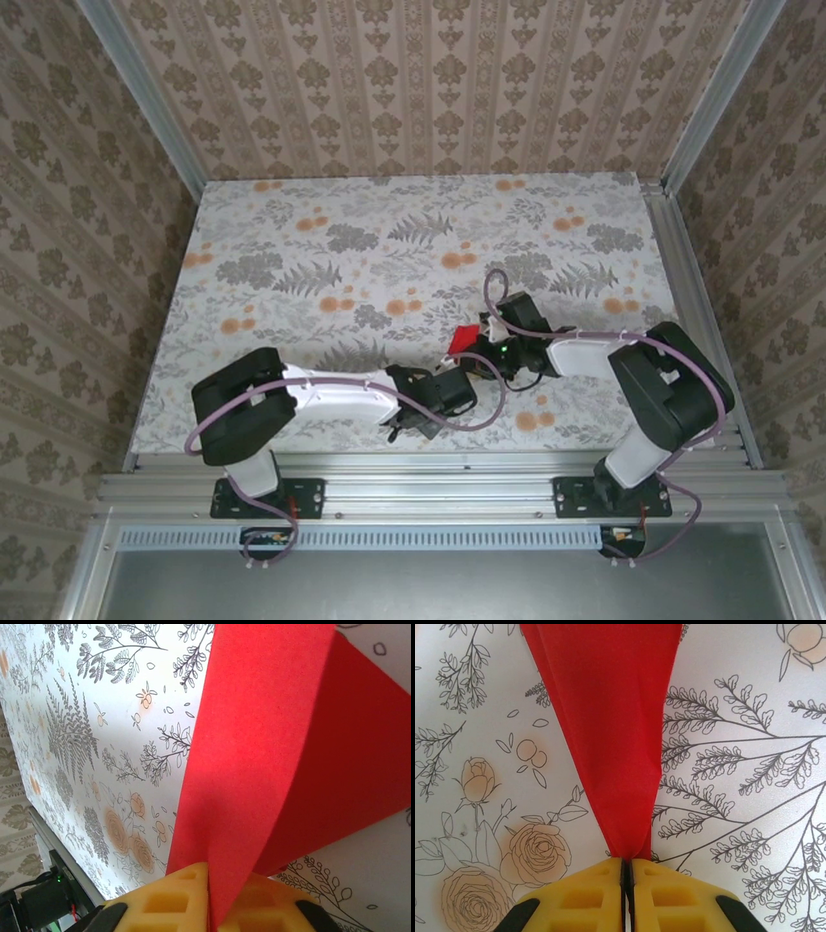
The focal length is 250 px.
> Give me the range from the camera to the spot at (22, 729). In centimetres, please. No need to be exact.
41
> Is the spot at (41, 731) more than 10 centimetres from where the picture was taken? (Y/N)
Y.
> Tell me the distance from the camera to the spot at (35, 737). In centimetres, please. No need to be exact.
35
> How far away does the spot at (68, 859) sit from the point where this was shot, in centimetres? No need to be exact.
40
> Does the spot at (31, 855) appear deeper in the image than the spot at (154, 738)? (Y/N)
Y.
